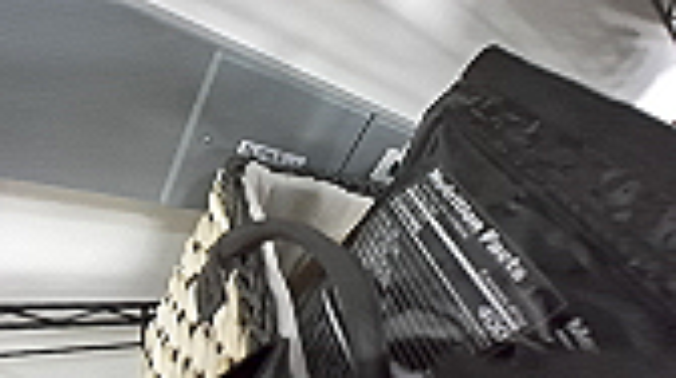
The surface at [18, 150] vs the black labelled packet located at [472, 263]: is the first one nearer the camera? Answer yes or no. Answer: No.
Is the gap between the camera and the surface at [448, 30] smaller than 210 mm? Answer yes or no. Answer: No.
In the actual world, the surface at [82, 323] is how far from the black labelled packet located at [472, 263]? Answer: 34.2 cm.
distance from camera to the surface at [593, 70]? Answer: 44.1 cm.
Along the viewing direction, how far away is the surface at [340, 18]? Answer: 29.1 cm.
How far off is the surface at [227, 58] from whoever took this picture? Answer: 23.2 cm.
